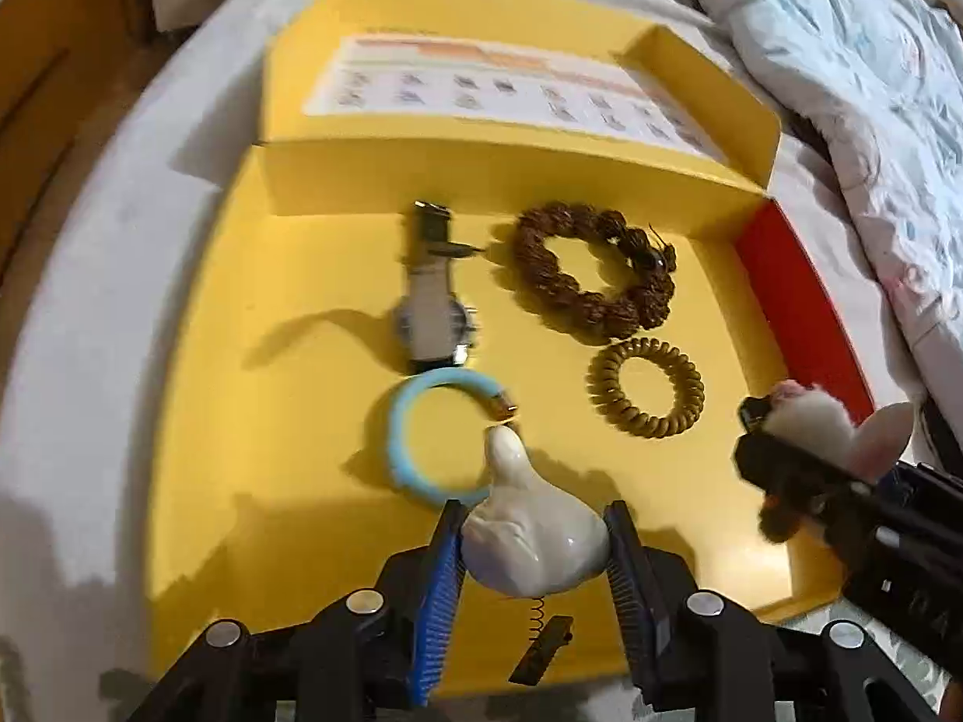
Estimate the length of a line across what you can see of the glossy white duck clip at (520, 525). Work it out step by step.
Actual span ≈ 2.8 cm
Edges: (471, 576), (557, 488)
Span in the image = sqrt((557 - 471)^2 + (576 - 488)^2) = 123 px
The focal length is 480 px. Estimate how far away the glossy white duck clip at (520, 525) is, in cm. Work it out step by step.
Depth = focal length * actual span / span in the image = 480 * 2.8 / 123 = 10.9 cm
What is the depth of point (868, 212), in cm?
36.5
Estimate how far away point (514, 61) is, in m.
0.315
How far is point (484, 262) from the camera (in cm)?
25.8
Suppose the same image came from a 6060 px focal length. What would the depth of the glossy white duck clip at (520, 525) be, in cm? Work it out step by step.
Depth = focal length * actual span / span in the image = 6060 * 2.8 / 123 = 138.0 cm
